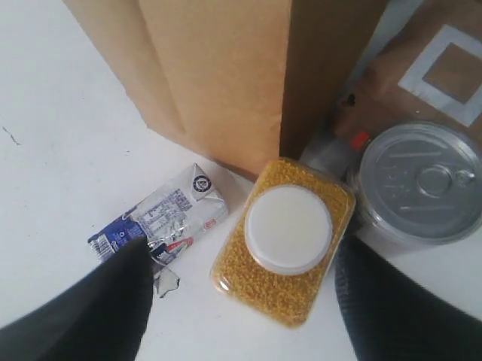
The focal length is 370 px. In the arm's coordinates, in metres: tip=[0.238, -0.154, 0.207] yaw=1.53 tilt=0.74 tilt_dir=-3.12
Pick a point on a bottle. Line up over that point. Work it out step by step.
Bottle: at (284, 241)
Where the gripper would land: (251, 280)
Error right in the image ≈ 0.015 m
Error up in the image ≈ 0.016 m
Image right, in the arm's axes = (cos(yaw), sin(yaw)) = (cos(1.53), sin(1.53)) = (0.041, 0.999)
Image up, in the arm's axes = (-sin(yaw), cos(yaw)) = (-0.999, 0.041)
Move = error right × image right + error up × image up = 0.015 × (0.041, 0.999) + 0.016 × (-0.999, 0.041) = (-0.015, 0.016) m
Goal = tip + move = (0.238, -0.154) + (-0.015, 0.016) = (0.223, -0.138) m
Length of the move = √((-0.015)² + 0.016²) = 0.022 m
Lined up to begin with (within 0.02 m)? 0.022 ≥ 0.02, so no
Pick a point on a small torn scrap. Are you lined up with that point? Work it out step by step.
Small torn scrap: at (166, 279)
Where the gripper would land: (251, 280)
Error right in the image ≈ -0.077 m
Error up in the image ≈ 0.012 m
Image right, in the arm's axes = (cos(yaw), sin(yaw)) = (cos(1.53), sin(1.53)) = (0.041, 0.999)
Image up, in the arm's axes = (-sin(yaw), cos(yaw)) = (-0.999, 0.041)
Move = error right × image right + error up × image up = -0.077 × (0.041, 0.999) + 0.012 × (-0.999, 0.041) = (-0.015, -0.076) m
Goal = tip + move = (0.238, -0.154) + (-0.015, -0.076) = (0.223, -0.230) m
Length of the move = √((-0.015)² + (-0.076)²) = 0.077 m
Lined up (within 0.02 m)? 0.077 ≥ 0.02, so no
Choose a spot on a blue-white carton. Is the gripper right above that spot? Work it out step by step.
Blue-white carton: at (162, 218)
Where the gripper would land: (251, 280)
Error right in the image ≈ -0.071 m
Error up in the image ≈ 0.052 m
Image right, in the arm's axes = (cos(yaw), sin(yaw)) = (cos(1.53), sin(1.53)) = (0.041, 0.999)
Image up, in the arm's axes = (-sin(yaw), cos(yaw)) = (-0.999, 0.041)
Move = error right × image right + error up × image up = -0.071 × (0.041, 0.999) + 0.052 × (-0.999, 0.041) = (-0.055, -0.069) m
Goal = tip + move = (0.238, -0.154) + (-0.055, -0.069) = (0.183, -0.223) m
Length of the move = √((-0.055)² + (-0.069)²) = 0.088 m
Lined up (within 0.02 m)? 0.088 ≥ 0.02, so no
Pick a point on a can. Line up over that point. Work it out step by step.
Can: at (418, 184)
Where the gripper would land: (251, 280)
Error right in the image ≈ 0.096 m
Error up in the image ≈ 0.055 m
Image right, in the arm's axes = (cos(yaw), sin(yaw)) = (cos(1.53), sin(1.53)) = (0.041, 0.999)
Image up, in the arm's axes = (-sin(yaw), cos(yaw)) = (-0.999, 0.041)
Move = error right × image right + error up × image up = 0.096 × (0.041, 0.999) + 0.055 × (-0.999, 0.041) = (-0.051, 0.098) m
Goal = tip + move = (0.238, -0.154) + (-0.051, 0.098) = (0.187, -0.056) m
Length of the move = √((-0.051)² + 0.098²) = 0.110 m
Lined up to begin with (within 0.02 m)? 0.110 ≥ 0.02, so no
